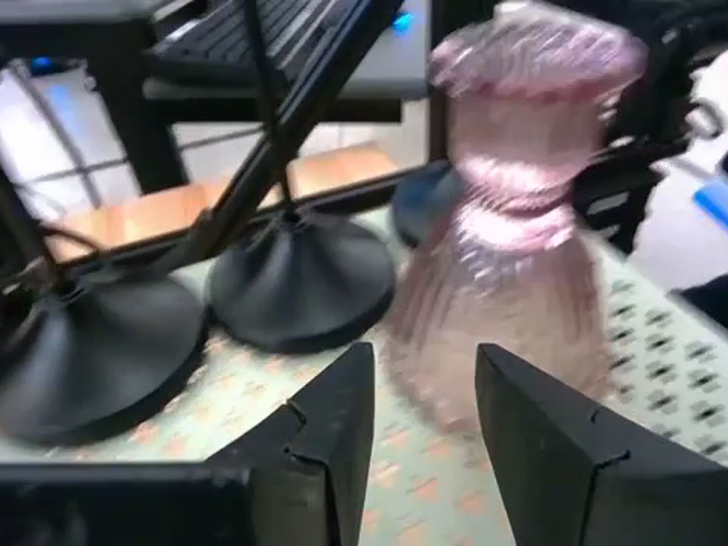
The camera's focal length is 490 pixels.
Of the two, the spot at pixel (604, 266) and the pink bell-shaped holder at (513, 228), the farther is the spot at pixel (604, 266).
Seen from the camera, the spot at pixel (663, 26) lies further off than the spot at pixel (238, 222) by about 0.07 meters.
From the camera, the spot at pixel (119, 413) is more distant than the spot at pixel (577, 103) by 0.04 meters.
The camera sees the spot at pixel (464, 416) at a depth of 0.13 meters.
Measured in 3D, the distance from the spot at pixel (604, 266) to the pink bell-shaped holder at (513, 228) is 0.08 meters.
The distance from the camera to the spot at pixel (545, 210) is 0.12 meters.
